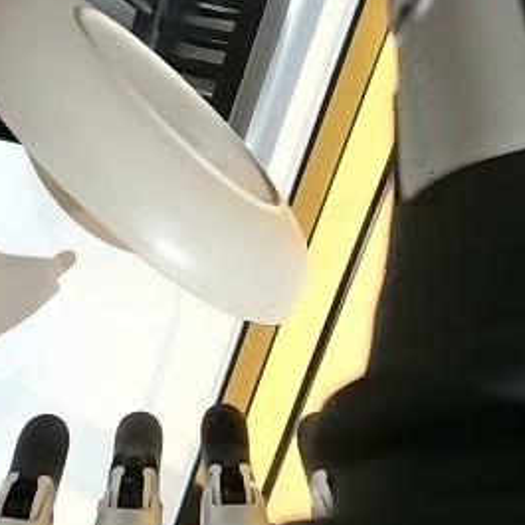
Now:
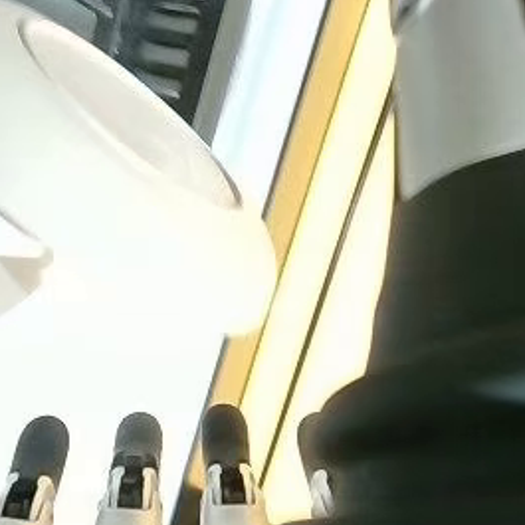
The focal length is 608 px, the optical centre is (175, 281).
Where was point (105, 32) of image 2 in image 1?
[144, 28]
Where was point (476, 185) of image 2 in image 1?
on the gripper
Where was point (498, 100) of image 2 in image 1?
on the gripper
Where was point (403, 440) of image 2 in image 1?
on the gripper
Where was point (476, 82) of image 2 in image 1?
on the gripper
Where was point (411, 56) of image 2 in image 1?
on the gripper
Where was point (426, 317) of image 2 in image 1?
on the gripper
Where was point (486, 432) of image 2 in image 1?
on the gripper
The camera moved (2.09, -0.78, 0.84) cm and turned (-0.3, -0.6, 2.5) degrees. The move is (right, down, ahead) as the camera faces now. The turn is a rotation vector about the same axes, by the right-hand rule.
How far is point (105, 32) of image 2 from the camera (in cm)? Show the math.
Match in image 1: (144, 28)
Lens distortion: small
Without the rotation = (144, 28) rotated by (0.3, 0.6, -2.5) degrees = (139, 26)
Disparity in x = 139 - 105 = 34 px
Pixels from centre = 139 - 175 = -36 px
Depth = (focal length * move right - pixels from centre * move ahead) / disparity = (608 * 2.09 - (-36) * 0.84) / 34 = (1270.72 - (-30.24)) / 34 = 1300.96 / 34 = 38.3 cm
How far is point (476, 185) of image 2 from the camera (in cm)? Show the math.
Match in image 1: it moves with the camera, so can't triangulate
Depth by eye ≈ 6.5 cm
